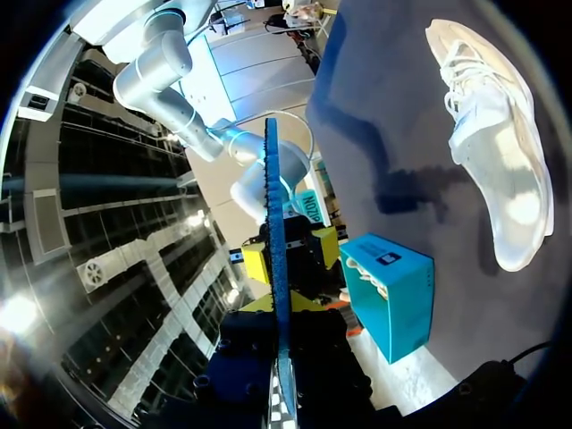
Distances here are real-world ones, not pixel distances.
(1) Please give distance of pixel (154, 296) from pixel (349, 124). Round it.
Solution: 5.6 m
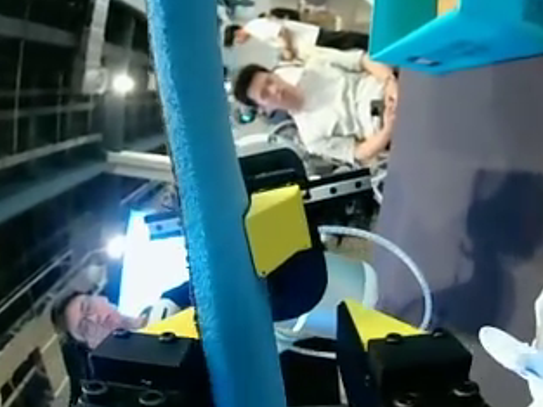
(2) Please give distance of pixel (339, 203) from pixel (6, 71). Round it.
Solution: 5.9 m
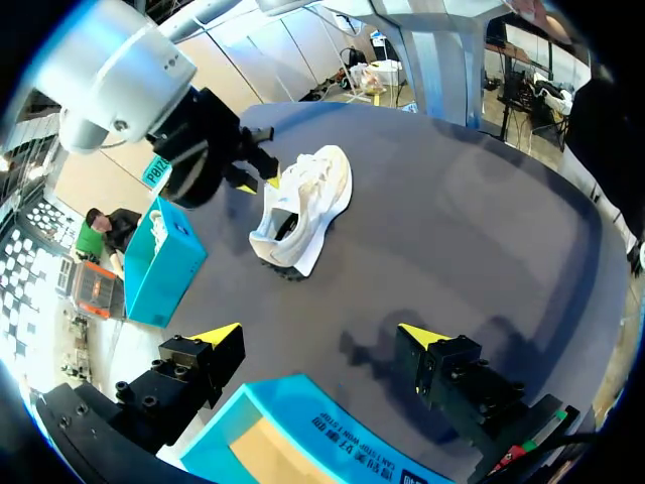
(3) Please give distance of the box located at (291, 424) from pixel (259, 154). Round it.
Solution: 0.3 m
